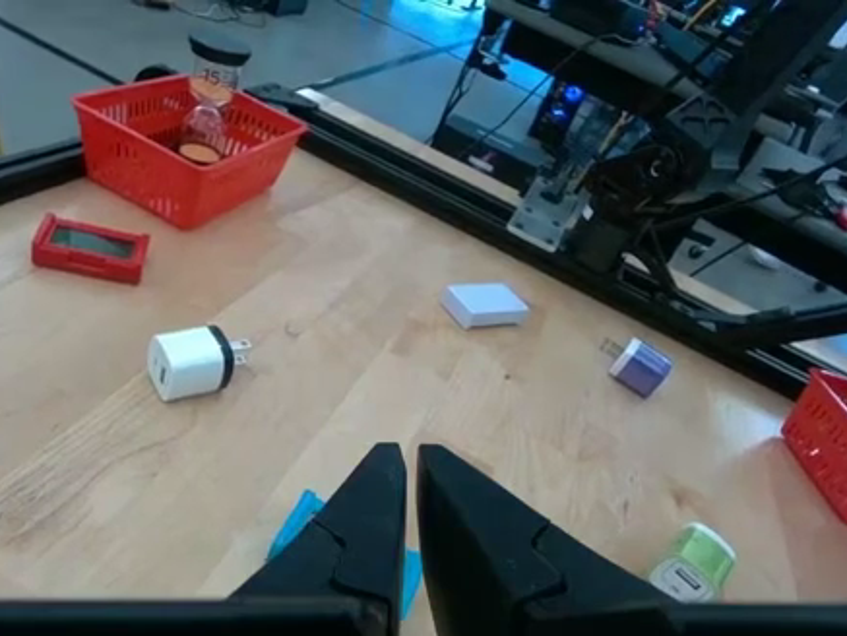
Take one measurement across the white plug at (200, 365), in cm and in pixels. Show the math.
Physical size ≈ 3.3 cm
Edges: (193, 327), (206, 392)
Size in the image = √((206 − 193)² + (392 − 327)²) = 66 px
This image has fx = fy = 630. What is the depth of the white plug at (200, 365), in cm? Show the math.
Distance from the camera = focal length × physical size ÷ size in the image = 630 × 3.3 ÷ 66 = 31.5 cm
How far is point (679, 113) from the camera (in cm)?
49.3
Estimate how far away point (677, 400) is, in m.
0.479
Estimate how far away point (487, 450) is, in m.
0.365
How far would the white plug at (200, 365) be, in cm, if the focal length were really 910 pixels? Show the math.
Distance from the camera = focal length × physical size ÷ size in the image = 910 × 3.3 ÷ 66 = 45.5 cm
